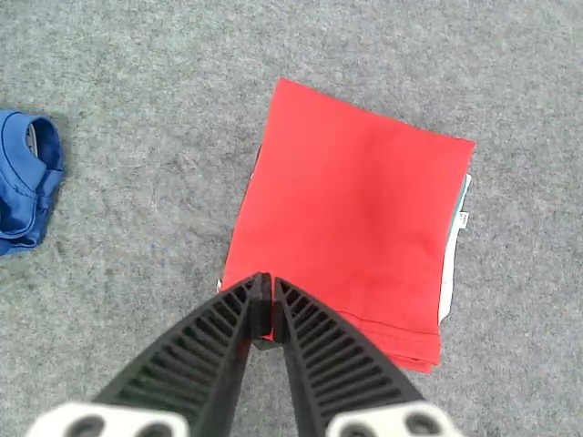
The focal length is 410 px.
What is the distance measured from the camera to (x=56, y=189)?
300 millimetres

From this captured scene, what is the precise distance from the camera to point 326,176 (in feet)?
0.92

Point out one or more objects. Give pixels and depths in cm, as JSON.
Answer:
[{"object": "red shirt", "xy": [354, 228], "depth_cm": 28.3}]

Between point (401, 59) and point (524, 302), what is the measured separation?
25.5cm

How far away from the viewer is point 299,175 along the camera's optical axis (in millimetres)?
277

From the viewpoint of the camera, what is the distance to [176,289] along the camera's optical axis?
0.31 metres

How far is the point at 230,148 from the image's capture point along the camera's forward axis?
13.24 inches

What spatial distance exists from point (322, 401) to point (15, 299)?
28.2cm

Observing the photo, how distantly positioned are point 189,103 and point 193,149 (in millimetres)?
39

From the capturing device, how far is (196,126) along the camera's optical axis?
33.3cm

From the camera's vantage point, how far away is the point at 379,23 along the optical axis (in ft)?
1.29

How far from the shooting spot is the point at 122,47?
0.33m

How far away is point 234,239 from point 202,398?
186mm

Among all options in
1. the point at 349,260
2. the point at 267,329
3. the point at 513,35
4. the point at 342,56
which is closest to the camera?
the point at 267,329

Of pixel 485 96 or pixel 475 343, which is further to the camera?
pixel 485 96

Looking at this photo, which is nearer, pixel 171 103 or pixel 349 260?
pixel 349 260

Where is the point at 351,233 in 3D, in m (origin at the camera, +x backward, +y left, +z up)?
(-0.282, -0.035, -0.010)

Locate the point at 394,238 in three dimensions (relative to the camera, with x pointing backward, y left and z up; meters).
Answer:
(-0.284, -0.065, -0.013)
